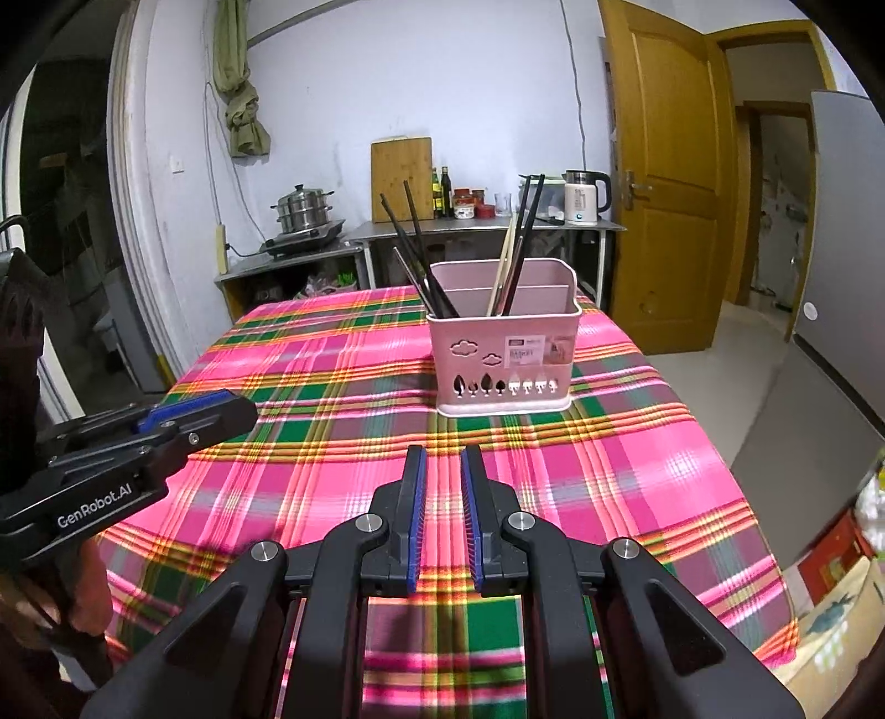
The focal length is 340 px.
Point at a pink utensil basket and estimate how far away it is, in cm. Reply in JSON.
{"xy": [511, 365], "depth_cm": 32.8}
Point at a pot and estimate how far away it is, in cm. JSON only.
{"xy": [302, 210], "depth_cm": 132.8}
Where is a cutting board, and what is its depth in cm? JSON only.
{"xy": [407, 158], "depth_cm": 144.9}
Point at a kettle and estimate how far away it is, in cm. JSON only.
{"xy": [582, 196], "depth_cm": 116.8}
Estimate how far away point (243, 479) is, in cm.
29.8
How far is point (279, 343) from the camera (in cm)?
55.8
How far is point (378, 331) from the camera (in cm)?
54.9
